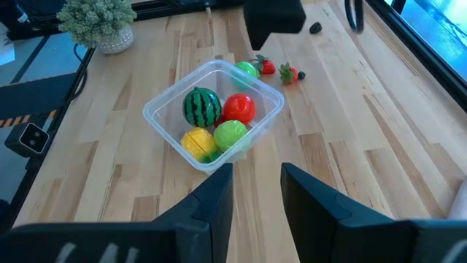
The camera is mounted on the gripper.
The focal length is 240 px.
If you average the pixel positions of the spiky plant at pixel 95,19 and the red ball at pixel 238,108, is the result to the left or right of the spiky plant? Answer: right
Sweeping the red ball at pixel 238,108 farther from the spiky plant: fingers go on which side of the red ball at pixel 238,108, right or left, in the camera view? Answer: left
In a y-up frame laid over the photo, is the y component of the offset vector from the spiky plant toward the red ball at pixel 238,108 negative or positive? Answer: negative
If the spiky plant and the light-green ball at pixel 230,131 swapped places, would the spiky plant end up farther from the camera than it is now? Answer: no
